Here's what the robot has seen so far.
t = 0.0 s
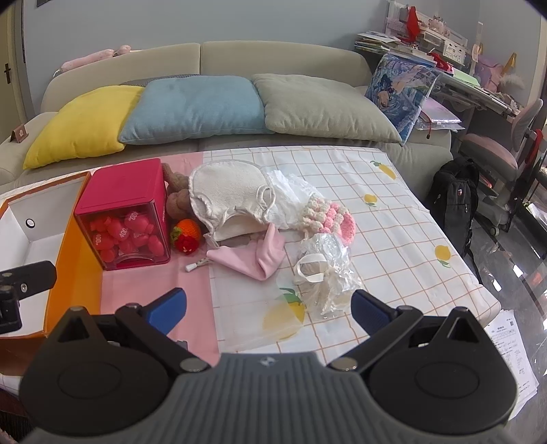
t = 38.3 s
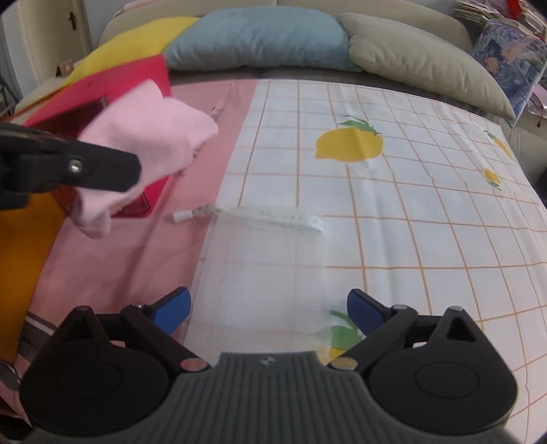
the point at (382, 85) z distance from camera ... 0.43 m
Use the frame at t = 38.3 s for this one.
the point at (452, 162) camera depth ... 0.25 m
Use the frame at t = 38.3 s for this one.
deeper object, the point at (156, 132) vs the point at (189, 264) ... The point at (189, 264)
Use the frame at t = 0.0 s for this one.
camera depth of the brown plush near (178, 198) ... 0.36 m
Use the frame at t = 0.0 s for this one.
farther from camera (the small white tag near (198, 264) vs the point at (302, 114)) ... The point at (302, 114)
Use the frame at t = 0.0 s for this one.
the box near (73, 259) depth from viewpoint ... 0.24 m
